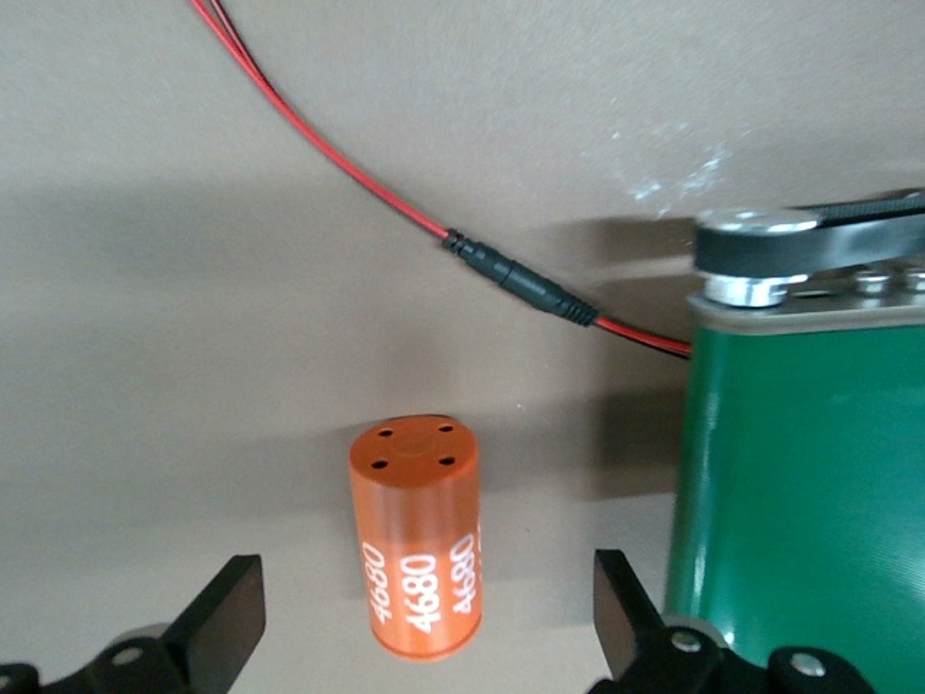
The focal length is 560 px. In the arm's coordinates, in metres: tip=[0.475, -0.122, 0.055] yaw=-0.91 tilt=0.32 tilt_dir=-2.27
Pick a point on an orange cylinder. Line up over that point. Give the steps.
Orange cylinder: pixel (412, 463)
Spot straight below the gripper: (430, 517)
Gap right in the image ≈ -0.005 m
Gap up in the image ≈ 0.014 m
Image right, in the arm's axes = (cos(yaw), sin(yaw)) = (cos(-0.91), sin(-0.91)) = (0.614, -0.790)
Image up, in the arm's axes = (-sin(yaw), cos(yaw)) = (0.790, 0.614)
Move = gap right · image right + gap up · image up = -0.005 · (0.614, -0.790) + 0.014 · (0.790, 0.614) = (0.008, 0.013) m
New position = tip + move = (0.475, -0.122) + (0.008, 0.013) = (0.483, -0.109) m
Length of the move = √(0.008² + 0.013²) = 0.015 m
Already lined up (within 0.02 m)? 0.015 < 0.02, so yes
